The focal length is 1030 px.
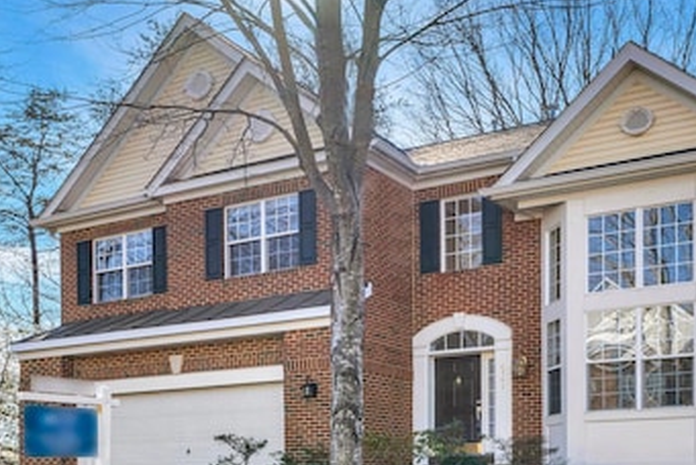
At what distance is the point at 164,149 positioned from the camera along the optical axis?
20395 mm

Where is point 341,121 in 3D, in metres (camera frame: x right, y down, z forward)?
(-0.06, -1.13, 10.46)

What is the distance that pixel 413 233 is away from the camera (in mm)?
17872

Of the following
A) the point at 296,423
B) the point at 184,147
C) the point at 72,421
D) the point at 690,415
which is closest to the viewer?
the point at 72,421

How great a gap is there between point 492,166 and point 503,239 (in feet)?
4.18

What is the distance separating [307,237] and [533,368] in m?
4.34

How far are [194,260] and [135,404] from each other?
279 centimetres

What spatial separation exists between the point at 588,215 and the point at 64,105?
295 inches

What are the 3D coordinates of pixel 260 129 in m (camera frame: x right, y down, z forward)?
(-1.55, -1.84, 18.43)

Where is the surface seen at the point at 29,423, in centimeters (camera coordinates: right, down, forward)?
(-265, 159, 879)

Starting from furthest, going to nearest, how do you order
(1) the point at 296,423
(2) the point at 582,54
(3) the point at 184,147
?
(2) the point at 582,54, (3) the point at 184,147, (1) the point at 296,423

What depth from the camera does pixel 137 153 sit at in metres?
20.6

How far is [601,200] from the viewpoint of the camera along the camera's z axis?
1490 centimetres

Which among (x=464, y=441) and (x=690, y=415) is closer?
(x=690, y=415)

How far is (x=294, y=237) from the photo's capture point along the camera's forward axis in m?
17.6

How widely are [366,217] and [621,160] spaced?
431cm

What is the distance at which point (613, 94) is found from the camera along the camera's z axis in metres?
15.1

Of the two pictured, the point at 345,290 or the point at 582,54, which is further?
the point at 582,54

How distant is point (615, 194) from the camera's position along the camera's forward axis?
14762 mm

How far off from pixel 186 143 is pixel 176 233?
1679mm

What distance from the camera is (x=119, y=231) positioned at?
20.6 meters

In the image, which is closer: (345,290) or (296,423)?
(345,290)

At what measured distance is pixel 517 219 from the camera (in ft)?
54.3
